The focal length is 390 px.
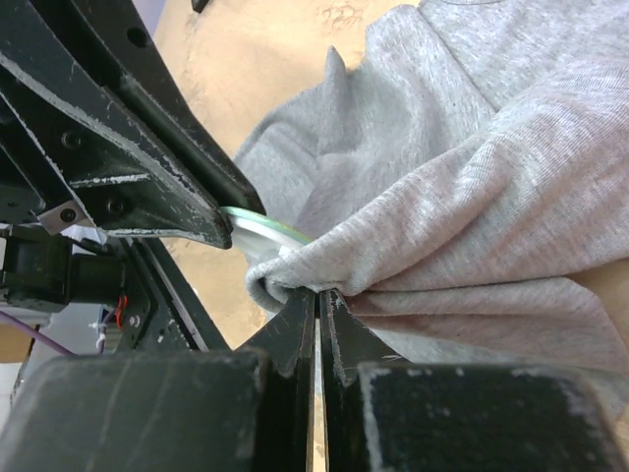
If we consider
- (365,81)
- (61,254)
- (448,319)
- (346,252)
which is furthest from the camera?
(61,254)

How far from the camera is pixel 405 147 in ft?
0.765

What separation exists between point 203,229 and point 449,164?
90 millimetres

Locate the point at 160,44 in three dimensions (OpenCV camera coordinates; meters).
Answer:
(-0.249, -0.304, 0.590)

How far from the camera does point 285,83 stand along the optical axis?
0.350m

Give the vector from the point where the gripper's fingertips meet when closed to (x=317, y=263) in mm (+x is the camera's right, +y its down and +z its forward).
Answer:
(0, -11, -32)

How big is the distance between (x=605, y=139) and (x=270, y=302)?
131mm

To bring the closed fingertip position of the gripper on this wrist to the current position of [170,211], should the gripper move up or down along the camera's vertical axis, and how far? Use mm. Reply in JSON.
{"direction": "up", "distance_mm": 29}

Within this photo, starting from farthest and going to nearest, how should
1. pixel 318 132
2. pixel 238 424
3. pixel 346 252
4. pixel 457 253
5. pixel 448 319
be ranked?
pixel 318 132
pixel 448 319
pixel 457 253
pixel 346 252
pixel 238 424

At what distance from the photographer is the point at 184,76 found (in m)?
0.509

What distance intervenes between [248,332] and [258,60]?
10.50 inches

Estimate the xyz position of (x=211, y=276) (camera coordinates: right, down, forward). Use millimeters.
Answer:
(-109, 34, 383)

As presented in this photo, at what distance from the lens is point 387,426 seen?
0.099 ft

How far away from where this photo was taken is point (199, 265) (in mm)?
403

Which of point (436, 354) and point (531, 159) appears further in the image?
point (436, 354)

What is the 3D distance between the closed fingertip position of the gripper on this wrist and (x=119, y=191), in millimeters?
86

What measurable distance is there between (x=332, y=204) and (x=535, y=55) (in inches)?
5.70

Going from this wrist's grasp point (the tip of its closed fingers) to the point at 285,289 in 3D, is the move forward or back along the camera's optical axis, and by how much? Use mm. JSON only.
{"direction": "back", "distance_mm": 21}

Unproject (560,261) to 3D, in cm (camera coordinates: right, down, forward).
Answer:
(9.4, 0.8, 15.1)

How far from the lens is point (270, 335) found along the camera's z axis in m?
0.090

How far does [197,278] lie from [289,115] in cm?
19.2

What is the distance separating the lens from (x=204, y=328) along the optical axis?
1.252 ft

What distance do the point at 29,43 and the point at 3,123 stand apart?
0.117 feet

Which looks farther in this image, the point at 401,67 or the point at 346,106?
the point at 346,106

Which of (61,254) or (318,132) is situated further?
(61,254)

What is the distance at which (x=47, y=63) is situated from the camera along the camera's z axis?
11.8cm

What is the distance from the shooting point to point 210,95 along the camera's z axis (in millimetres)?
448
